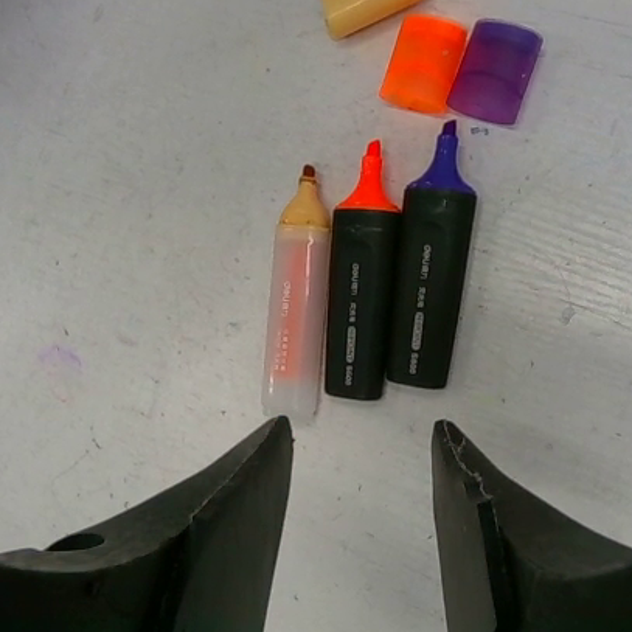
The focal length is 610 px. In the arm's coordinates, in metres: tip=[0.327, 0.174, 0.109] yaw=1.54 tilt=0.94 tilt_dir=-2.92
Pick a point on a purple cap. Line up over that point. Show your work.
Purple cap: at (503, 48)
Where the gripper would land: (448, 412)
Offset right in the picture: about 0.024 m
Offset up in the picture: about 0.129 m
Picture right, in the arm's axes = (cos(yaw), sin(yaw)) = (cos(1.54), sin(1.54)) = (0.031, 1.000)
Picture up, in the arm's axes = (-sin(yaw), cos(yaw)) = (-1.000, 0.031)
Move = offset right * picture right + offset up * picture up = 0.024 * (0.031, 1.000) + 0.129 * (-1.000, 0.031) = (-0.128, 0.028) m
New position = tip + move = (0.327, 0.174) + (-0.128, 0.028) = (0.199, 0.202) m
Length of the move = sqrt((-0.128)^2 + 0.028^2) = 0.131 m
Lined up before the move (within 0.02 m)? 0.131 >= 0.02, so no
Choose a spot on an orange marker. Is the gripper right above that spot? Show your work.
Orange marker: at (297, 308)
Where the gripper would land: (448, 412)
Offset right in the picture: about -0.057 m
Offset up in the picture: about 0.040 m
Picture right, in the arm's axes = (cos(yaw), sin(yaw)) = (cos(1.54), sin(1.54)) = (0.031, 1.000)
Picture up, in the arm's axes = (-sin(yaw), cos(yaw)) = (-1.000, 0.031)
Move = offset right * picture right + offset up * picture up = -0.057 * (0.031, 1.000) + 0.040 * (-1.000, 0.031) = (-0.042, -0.056) m
New position = tip + move = (0.327, 0.174) + (-0.042, -0.056) = (0.285, 0.118) m
Length of the move = sqrt((-0.042)^2 + (-0.056)^2) = 0.070 m
Lined up (within 0.02 m)? 0.070 >= 0.02, so no
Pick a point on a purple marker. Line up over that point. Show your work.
Purple marker: at (438, 202)
Where the gripper would land: (448, 412)
Offset right in the picture: about 0.001 m
Offset up in the picture: about 0.076 m
Picture right, in the arm's axes = (cos(yaw), sin(yaw)) = (cos(1.54), sin(1.54)) = (0.031, 1.000)
Picture up, in the arm's axes = (-sin(yaw), cos(yaw)) = (-1.000, 0.031)
Move = offset right * picture right + offset up * picture up = 0.001 * (0.031, 1.000) + 0.076 * (-1.000, 0.031) = (-0.076, 0.003) m
New position = tip + move = (0.327, 0.174) + (-0.076, 0.003) = (0.251, 0.177) m
Length of the move = sqrt((-0.076)^2 + 0.003^2) = 0.076 m
Lined up before the move (within 0.02 m)? 0.076 >= 0.02, so no
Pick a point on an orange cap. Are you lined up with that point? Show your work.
Orange cap: at (427, 52)
Where the gripper would land: (448, 412)
Offset right in the picture: about -0.004 m
Offset up in the picture: about 0.133 m
Picture right, in the arm's axes = (cos(yaw), sin(yaw)) = (cos(1.54), sin(1.54)) = (0.031, 1.000)
Picture up, in the arm's axes = (-sin(yaw), cos(yaw)) = (-1.000, 0.031)
Move = offset right * picture right + offset up * picture up = -0.004 * (0.031, 1.000) + 0.133 * (-1.000, 0.031) = (-0.133, 0.000) m
New position = tip + move = (0.327, 0.174) + (-0.133, 0.000) = (0.194, 0.174) m
Length of the move = sqrt((-0.133)^2 + 0.000^2) = 0.133 m
Lined up (within 0.02 m)? 0.133 >= 0.02, so no
